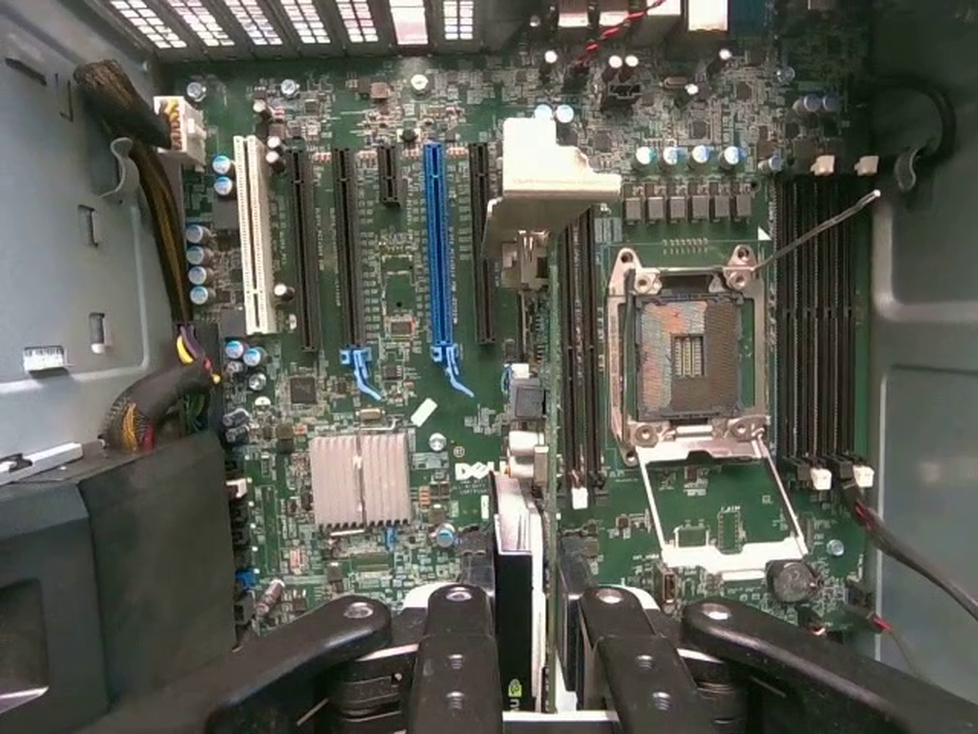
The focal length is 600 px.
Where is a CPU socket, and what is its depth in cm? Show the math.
Location: (686, 352)
Opposite edges: (683, 268), (690, 452)
Span in pixels = sqrt((690 - 683)^2 + (452 - 268)^2) = 184 px
Real span ≈ 8.6 cm
Depth = focal length * real span / span in pixels = 600 * 8.6 / 184 = 28.0 cm
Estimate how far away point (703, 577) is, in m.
0.298
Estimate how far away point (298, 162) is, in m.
0.267
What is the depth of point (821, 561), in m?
0.300
